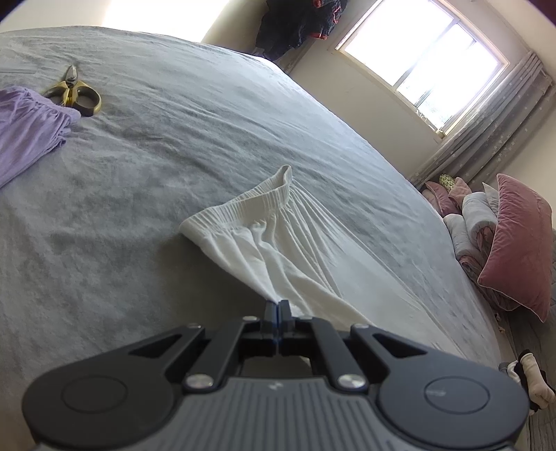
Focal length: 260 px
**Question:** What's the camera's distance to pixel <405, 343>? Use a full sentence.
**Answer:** The range from the camera to pixel <405, 343> is 0.076 meters.

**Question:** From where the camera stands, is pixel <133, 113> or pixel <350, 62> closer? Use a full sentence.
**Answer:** Between pixel <133, 113> and pixel <350, 62>, the lens is nearest to pixel <133, 113>.

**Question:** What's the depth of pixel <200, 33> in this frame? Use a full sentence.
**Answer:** The depth of pixel <200, 33> is 1.393 meters.

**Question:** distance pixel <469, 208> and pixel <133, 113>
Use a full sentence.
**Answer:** From pixel <469, 208> to pixel <133, 113> it is 1.452 meters.

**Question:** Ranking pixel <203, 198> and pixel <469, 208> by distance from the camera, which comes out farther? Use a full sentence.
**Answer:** Of the pair pixel <203, 198> and pixel <469, 208>, the one farther out is pixel <469, 208>.

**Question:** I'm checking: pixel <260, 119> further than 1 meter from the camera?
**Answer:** No.

